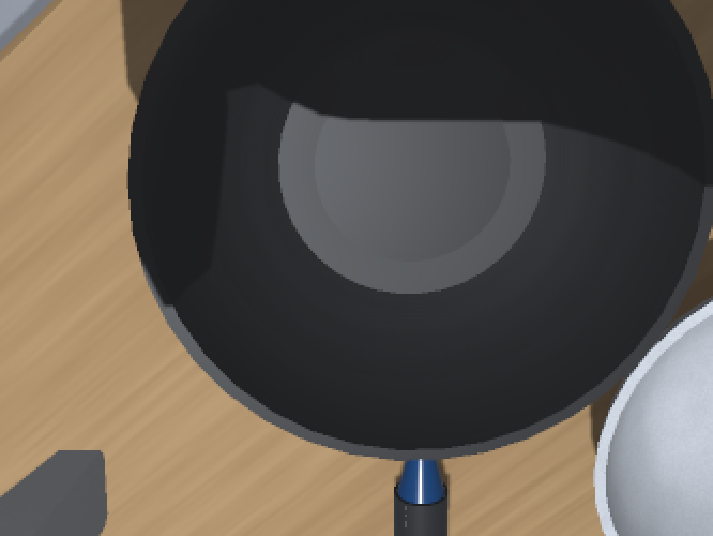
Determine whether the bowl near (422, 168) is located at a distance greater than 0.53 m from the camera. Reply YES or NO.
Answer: NO
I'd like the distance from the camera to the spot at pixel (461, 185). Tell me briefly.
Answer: About 0.230 m.
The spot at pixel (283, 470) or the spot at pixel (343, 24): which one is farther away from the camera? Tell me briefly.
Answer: That's the spot at pixel (283, 470).
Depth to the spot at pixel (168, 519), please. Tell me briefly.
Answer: That's 0.265 m.
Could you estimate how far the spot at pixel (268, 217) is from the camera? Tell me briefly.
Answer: It's 0.227 m away.
